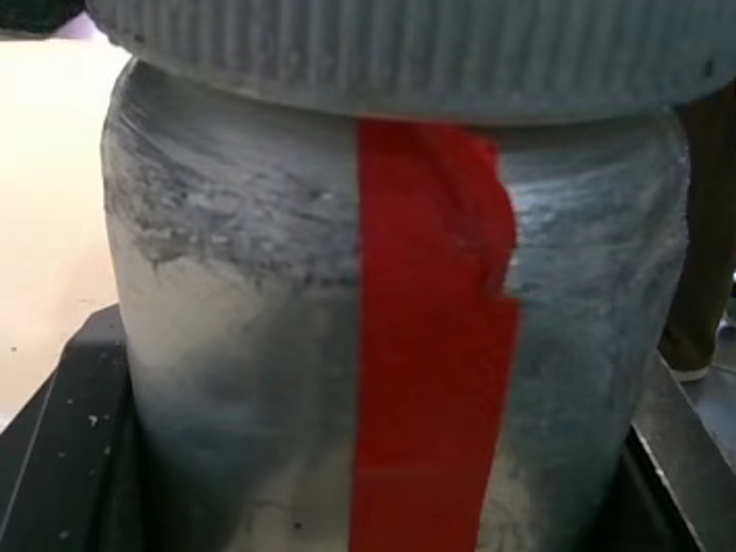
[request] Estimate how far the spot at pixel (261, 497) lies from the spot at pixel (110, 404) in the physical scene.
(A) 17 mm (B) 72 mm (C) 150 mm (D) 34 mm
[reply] (A)
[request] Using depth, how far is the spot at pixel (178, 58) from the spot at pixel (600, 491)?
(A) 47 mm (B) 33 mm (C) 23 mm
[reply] (A)
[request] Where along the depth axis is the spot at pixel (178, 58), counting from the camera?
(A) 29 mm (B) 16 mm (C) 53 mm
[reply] (C)
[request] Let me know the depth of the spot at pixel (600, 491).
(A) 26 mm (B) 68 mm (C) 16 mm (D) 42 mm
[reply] (B)
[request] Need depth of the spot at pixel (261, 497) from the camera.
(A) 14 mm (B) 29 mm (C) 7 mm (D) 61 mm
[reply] (D)
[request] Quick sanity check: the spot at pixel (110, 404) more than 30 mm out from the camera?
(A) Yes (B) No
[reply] (A)
